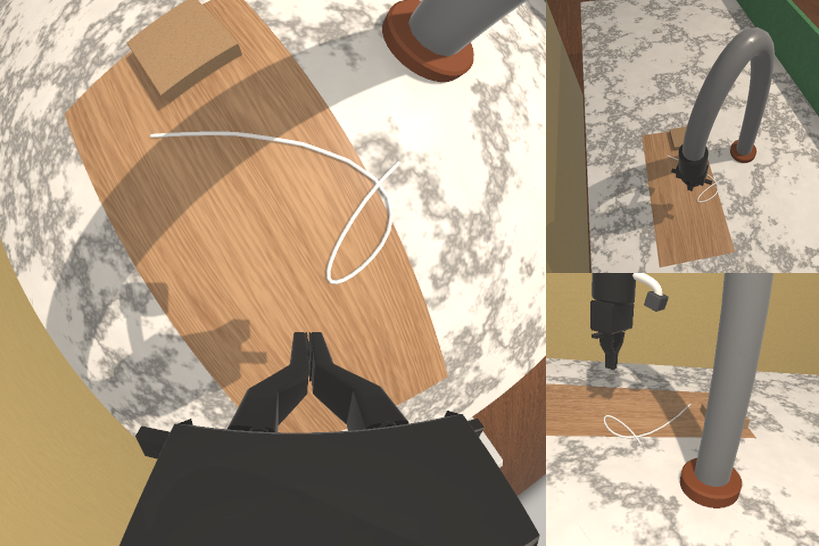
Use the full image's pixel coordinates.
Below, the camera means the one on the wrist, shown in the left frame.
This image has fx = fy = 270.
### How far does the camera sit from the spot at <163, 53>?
About 15.6cm

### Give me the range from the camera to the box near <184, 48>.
About 15.5cm

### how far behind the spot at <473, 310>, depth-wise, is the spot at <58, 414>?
About 11.1cm

